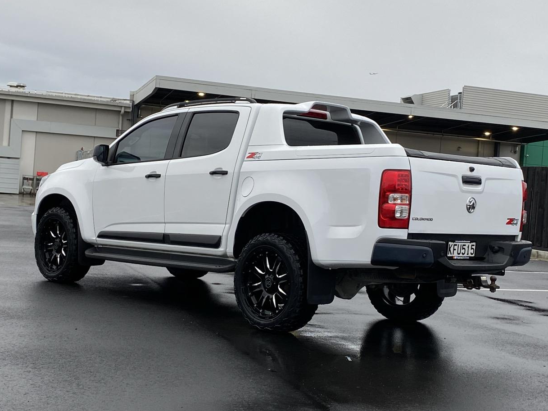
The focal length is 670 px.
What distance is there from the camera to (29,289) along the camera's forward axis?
24.1 ft

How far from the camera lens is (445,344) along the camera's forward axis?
234 inches

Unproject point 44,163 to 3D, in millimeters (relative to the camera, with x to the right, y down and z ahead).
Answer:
(-11993, -2191, 35211)

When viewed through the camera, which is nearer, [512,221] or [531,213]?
[512,221]

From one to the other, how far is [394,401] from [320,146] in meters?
2.23

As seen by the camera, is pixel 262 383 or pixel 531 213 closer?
pixel 262 383

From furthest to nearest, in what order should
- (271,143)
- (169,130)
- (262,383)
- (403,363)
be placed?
(169,130) > (271,143) > (403,363) > (262,383)

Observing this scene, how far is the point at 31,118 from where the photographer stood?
1369 inches

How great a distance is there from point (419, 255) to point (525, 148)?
35.3 m

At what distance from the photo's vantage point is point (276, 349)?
17.5ft

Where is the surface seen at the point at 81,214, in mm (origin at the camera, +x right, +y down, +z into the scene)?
(-2209, 98, 7725)

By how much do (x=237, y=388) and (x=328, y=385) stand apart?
2.05ft

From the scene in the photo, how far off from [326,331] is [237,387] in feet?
6.72

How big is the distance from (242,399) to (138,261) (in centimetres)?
338

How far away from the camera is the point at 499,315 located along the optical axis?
7.55 m

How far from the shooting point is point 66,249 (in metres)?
7.95

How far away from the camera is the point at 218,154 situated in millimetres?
6455

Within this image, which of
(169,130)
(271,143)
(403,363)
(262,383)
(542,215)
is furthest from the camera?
(542,215)

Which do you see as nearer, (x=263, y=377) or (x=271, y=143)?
(x=263, y=377)

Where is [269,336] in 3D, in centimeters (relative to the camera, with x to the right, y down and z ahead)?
(-3, 113, 575)

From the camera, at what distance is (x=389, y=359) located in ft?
17.2

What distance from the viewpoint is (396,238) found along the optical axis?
508 cm

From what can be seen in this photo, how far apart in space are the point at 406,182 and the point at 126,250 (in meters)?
3.52
